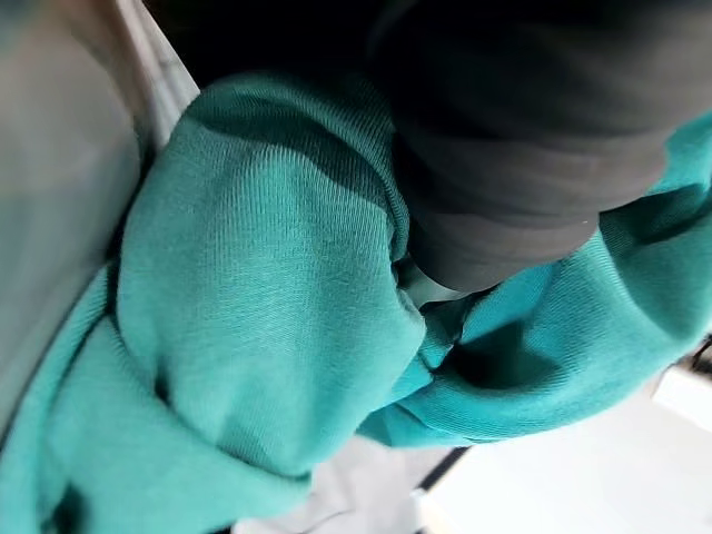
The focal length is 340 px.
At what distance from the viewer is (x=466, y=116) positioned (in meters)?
0.061

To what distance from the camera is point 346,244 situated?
2.69 inches

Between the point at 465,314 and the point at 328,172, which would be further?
the point at 465,314

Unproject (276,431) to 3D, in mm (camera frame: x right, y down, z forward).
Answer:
(-22, 38, 83)

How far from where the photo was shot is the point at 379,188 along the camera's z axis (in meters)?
0.069

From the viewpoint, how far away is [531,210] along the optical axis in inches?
2.67

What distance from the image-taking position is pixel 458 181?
0.068 metres

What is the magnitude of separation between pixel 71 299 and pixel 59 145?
39mm

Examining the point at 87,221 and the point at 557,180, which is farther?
the point at 87,221

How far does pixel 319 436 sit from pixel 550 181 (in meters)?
0.079

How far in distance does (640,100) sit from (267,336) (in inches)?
3.04

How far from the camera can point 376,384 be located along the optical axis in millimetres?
80

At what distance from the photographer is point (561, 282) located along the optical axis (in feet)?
0.286

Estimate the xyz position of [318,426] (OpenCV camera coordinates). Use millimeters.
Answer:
(-12, 38, 85)

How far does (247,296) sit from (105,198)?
5.9 centimetres

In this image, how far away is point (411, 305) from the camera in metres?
0.078

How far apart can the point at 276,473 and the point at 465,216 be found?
8.1 centimetres

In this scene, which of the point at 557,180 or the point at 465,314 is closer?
the point at 557,180

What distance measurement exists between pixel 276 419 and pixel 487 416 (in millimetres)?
59

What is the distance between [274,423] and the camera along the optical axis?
8.2 centimetres

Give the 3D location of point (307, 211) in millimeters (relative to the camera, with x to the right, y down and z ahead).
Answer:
(-12, -13, 68)
